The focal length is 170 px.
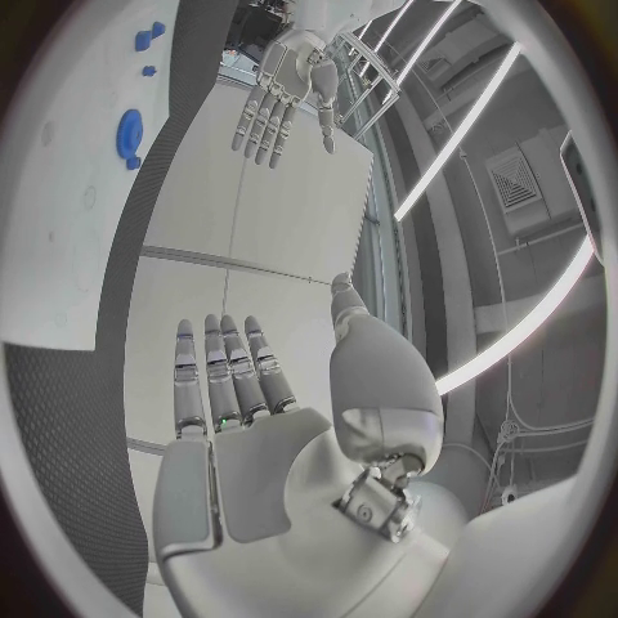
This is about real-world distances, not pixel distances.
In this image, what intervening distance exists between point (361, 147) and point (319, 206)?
51.4 centimetres

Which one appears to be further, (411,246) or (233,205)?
(411,246)

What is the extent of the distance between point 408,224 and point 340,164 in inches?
51.06

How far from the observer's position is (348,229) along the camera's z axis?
1144 mm

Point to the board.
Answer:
(71, 232)

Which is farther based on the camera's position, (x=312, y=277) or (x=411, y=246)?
(x=411, y=246)

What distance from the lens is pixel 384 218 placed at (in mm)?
1943

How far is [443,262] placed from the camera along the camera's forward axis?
1.487 m

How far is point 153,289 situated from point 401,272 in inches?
87.98

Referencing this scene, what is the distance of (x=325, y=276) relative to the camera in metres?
1.150

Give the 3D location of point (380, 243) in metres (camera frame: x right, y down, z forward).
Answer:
(0.997, -0.678, 2.053)

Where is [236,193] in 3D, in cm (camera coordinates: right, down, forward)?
(-35.1, -49.0, 80.1)

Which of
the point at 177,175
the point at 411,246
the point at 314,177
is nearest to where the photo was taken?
the point at 177,175

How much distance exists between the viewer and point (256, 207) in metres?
0.867

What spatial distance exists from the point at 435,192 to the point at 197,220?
2.229 metres

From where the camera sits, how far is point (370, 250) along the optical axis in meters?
2.027

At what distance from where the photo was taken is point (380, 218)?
2.000 meters

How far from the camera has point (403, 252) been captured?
1.740 metres
